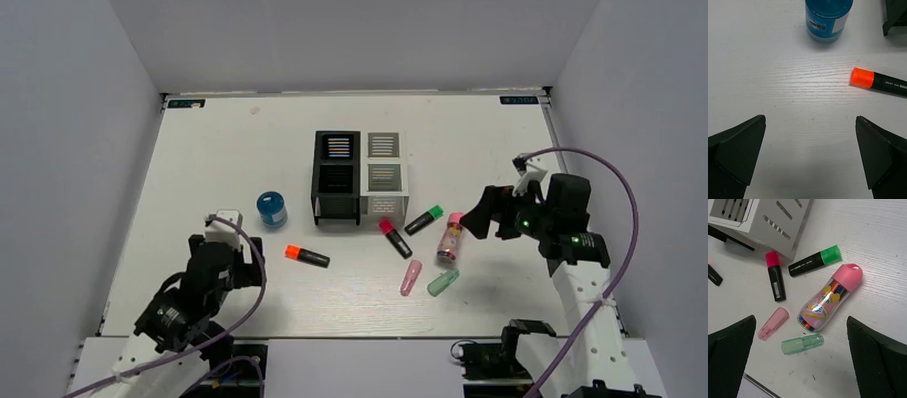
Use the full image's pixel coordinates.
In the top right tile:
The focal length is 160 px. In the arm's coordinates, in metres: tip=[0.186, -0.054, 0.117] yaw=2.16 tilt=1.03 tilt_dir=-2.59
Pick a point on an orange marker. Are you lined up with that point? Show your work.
Orange marker: pixel (883, 83)
Spot straight below the gripper: (808, 121)
Gap right in the image ≈ 0.116 m
Gap up in the image ≈ 0.061 m
Image right, in the arm's axes = (cos(yaw), sin(yaw)) = (cos(2.16), sin(2.16)) = (-0.556, 0.831)
Image up, in the arm's axes = (-sin(yaw), cos(yaw)) = (-0.831, -0.556)
Move = gap right × image right + gap up × image up = 0.116 × (-0.556, 0.831) + 0.061 × (-0.831, -0.556) = (-0.115, 0.062) m
Target = tip + move = (0.186, -0.054) + (-0.115, 0.062) = (0.071, 0.008) m
Length of the move = √((-0.115)² + 0.062²) = 0.131 m
Lined up (within 0.02 m)? 0.131 ≥ 0.02, so no
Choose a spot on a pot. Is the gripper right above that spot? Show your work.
Pot: pixel (826, 18)
Spot straight below the gripper: (808, 121)
Gap right in the image ≈ 0.021 m
Gap up in the image ≈ 0.130 m
Image right, in the arm's axes = (cos(yaw), sin(yaw)) = (cos(2.16), sin(2.16)) = (-0.556, 0.831)
Image up, in the arm's axes = (-sin(yaw), cos(yaw)) = (-0.831, -0.556)
Move = gap right × image right + gap up × image up = 0.021 × (-0.556, 0.831) + 0.130 × (-0.831, -0.556) = (-0.120, -0.055) m
Target = tip + move = (0.186, -0.054) + (-0.120, -0.055) = (0.066, -0.109) m
Length of the move = √((-0.120)² + (-0.055)²) = 0.132 m
Lined up (within 0.02 m)? 0.132 ≥ 0.02, so no
